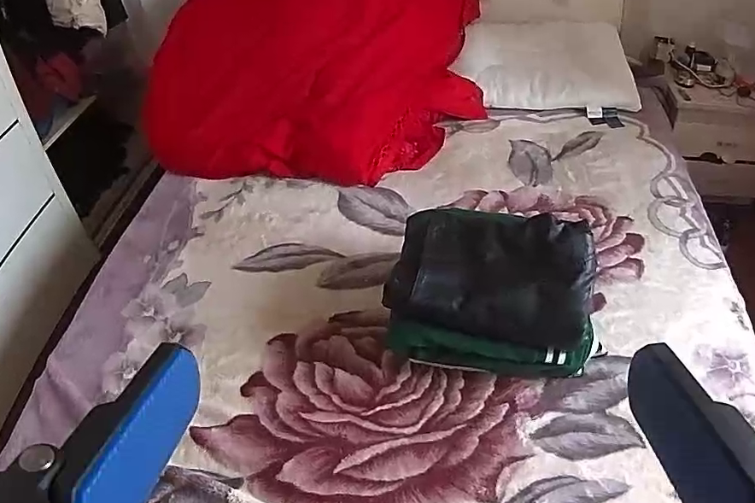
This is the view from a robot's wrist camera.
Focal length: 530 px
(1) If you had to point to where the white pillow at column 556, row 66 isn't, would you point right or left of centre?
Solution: Left.
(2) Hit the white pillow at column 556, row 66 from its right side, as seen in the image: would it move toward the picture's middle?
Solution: Yes.
